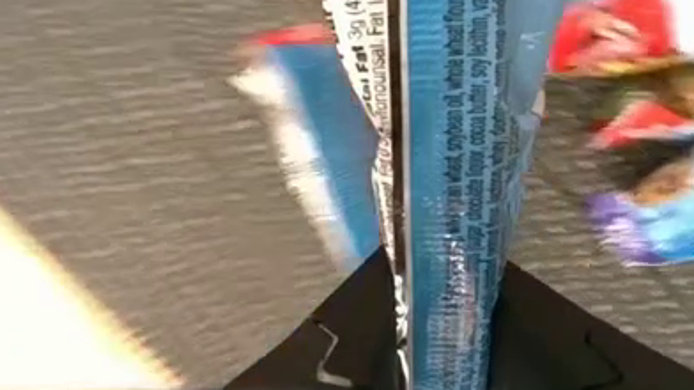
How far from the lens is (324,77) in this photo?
15.8cm

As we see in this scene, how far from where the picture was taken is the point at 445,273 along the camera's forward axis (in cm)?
7.5

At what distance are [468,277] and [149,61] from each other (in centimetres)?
15.9

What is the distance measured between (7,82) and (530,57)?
207 mm

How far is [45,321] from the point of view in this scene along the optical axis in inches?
8.94

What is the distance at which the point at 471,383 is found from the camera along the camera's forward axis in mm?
85

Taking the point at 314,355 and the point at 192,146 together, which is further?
the point at 192,146

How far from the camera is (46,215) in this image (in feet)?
0.716

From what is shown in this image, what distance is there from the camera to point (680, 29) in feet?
0.416

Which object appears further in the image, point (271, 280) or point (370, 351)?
point (271, 280)

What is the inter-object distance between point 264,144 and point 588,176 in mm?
105

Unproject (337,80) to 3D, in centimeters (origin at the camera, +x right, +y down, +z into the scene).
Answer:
(-0.2, -3.2, 15.8)

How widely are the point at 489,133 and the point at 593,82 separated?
12.0cm

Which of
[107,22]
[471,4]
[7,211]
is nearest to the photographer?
[471,4]

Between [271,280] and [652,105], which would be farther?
[271,280]

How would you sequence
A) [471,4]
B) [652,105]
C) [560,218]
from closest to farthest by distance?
[471,4] → [652,105] → [560,218]

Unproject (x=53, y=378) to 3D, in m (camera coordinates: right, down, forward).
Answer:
(-0.113, 0.071, 0.231)

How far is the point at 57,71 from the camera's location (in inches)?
8.15

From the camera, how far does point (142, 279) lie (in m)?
0.214

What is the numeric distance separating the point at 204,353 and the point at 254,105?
92 millimetres

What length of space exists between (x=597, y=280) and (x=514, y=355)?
118 millimetres

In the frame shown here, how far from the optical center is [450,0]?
6.0 cm

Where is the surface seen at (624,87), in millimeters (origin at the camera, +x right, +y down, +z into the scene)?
(74, -29, 148)
